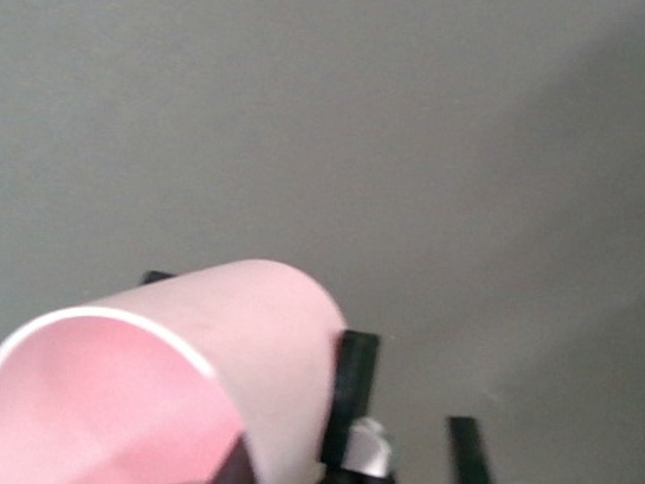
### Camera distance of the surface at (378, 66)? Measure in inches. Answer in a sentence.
The camera sees the surface at (378, 66) at a depth of 20.2 inches.

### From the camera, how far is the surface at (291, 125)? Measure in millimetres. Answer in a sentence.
From the viewpoint of this photo, the surface at (291, 125) is 542 millimetres away.

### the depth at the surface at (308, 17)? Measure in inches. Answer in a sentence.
The camera is separated from the surface at (308, 17) by 19.8 inches.

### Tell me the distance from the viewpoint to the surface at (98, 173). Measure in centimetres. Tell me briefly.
The surface at (98, 173) sits 58.1 centimetres from the camera.

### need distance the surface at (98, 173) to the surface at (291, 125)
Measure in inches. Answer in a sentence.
A straight line from the surface at (98, 173) to the surface at (291, 125) would be 6.9 inches long.

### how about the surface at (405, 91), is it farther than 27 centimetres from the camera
Yep

